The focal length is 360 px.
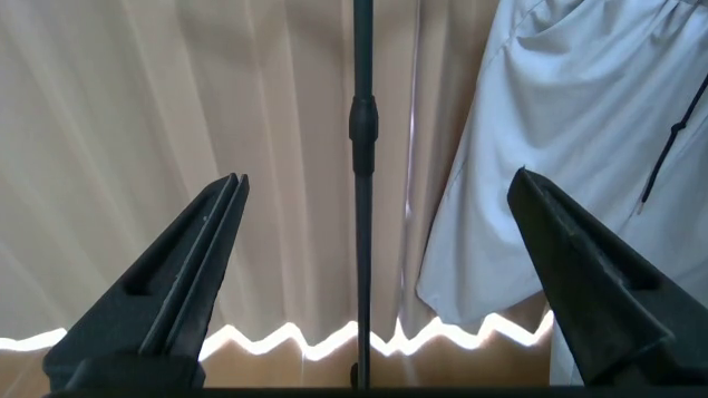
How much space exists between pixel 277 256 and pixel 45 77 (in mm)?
533

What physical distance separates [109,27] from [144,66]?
0.221ft

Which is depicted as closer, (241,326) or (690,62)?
(690,62)

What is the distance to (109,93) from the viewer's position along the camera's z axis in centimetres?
60.6

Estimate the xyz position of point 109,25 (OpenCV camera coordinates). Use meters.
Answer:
(-0.371, -0.265, 0.545)

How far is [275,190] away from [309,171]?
0.266 feet

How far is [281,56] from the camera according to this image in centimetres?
57.3

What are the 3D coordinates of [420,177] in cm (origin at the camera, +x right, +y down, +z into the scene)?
(12.9, -4.1, 70.6)

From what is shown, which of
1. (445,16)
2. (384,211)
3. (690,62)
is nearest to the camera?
(690,62)

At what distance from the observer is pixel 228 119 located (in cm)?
64.1

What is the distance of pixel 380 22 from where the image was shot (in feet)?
1.81

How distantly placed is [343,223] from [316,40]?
0.38m

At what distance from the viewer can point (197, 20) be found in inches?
21.49

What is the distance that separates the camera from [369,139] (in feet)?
1.12

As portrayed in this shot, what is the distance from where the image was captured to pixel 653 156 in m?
0.39

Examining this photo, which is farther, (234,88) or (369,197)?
(234,88)

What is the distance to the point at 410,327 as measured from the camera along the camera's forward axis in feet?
3.23

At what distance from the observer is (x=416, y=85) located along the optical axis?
605mm

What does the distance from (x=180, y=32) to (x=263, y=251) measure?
0.47 metres

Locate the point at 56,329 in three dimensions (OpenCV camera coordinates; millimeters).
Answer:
(-820, 360, 984)

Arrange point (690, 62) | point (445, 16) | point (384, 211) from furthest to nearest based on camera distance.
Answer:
point (384, 211)
point (445, 16)
point (690, 62)

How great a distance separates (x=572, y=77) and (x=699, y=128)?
0.397 feet

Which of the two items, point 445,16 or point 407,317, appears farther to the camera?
point 407,317
